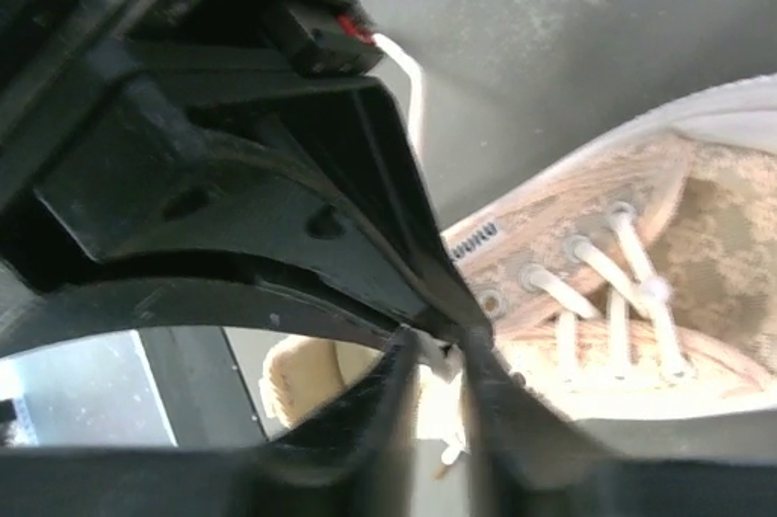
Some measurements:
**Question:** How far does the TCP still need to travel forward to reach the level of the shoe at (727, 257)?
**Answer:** 2.9 cm or so.

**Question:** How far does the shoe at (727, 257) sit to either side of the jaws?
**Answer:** 8.3 cm to the right or so.

